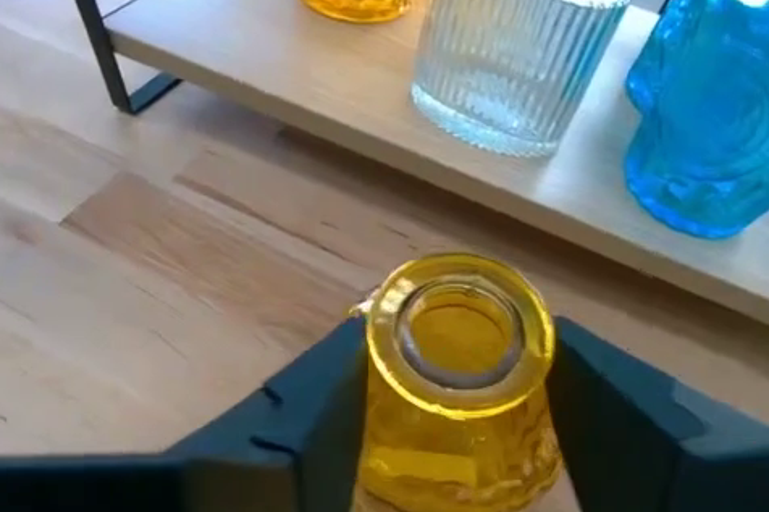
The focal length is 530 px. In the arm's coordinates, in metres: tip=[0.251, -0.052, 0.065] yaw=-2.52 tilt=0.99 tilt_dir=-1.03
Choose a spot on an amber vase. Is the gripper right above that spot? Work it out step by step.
Amber vase: pixel (461, 386)
Going straight down, the gripper lands at: (455, 344)
Gap right in the image ≈ -0.001 m
Gap up in the image ≈ -0.014 m
Image right, in the arm's axes = (cos(yaw), sin(yaw)) = (cos(-2.52), sin(-2.52)) = (-0.813, -0.582)
Image up, in the arm's axes = (-sin(yaw), cos(yaw)) = (0.582, -0.813)
Move = gap right * image right + gap up * image up = -0.001 * (-0.813, -0.582) + (-0.014) * (0.582, -0.813) = (-0.007, 0.012) m
Goal = tip + move = (0.251, -0.052) + (-0.007, 0.012) = (0.244, -0.040) m
Distance to move = sqrt((-0.007)^2 + 0.012^2) = 0.014 m
Lined up (within 0.02 m)? 0.014 < 0.02, so yes
